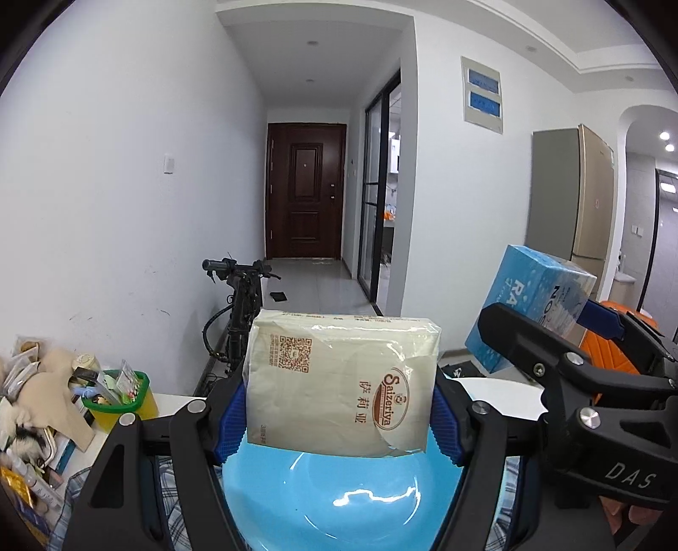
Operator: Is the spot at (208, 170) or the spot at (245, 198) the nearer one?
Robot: the spot at (208, 170)
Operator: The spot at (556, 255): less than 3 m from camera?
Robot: yes
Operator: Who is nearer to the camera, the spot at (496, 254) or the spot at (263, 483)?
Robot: the spot at (263, 483)
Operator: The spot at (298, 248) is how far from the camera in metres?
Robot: 4.08 m
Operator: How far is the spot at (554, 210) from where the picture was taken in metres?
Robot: 1.18 m
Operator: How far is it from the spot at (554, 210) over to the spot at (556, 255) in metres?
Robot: 0.29 m
